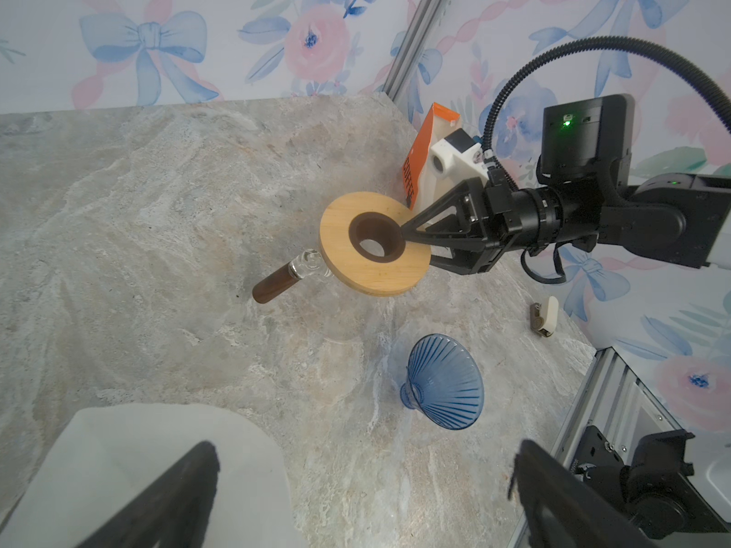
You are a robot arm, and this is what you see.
Looking at this photo, what's the depth of the coffee filter at (102, 456)? In millimetres, please. Answer in JSON.
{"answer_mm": 122}
What's the distance to pixel (500, 20) from the camera position? In millimetres, please. Answer in JSON.
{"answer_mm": 576}
Is the camera more than 600 mm away from pixel (508, 467)? Answer in JSON.
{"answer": false}
Check whether pixel (158, 384) lies at a greater depth than pixel (37, 76). Answer in JSON.
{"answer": false}
Please compute the straight-line distance between pixel (508, 467) and the coffee filter at (102, 456). In millimetres, please. Answer in JSON.
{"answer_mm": 440}
Could you check if pixel (241, 303) is closer to the camera than 700 mm? Answer in JSON.
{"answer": true}
Which is nearer to us in this shot, pixel (165, 444) or pixel (699, 236)? Answer in JSON.
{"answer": "pixel (165, 444)"}
Estimate, in the real 3D scene, the distance from pixel (699, 236) to pixel (500, 20). In millimetres, please. Answer in JSON.
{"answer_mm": 549}
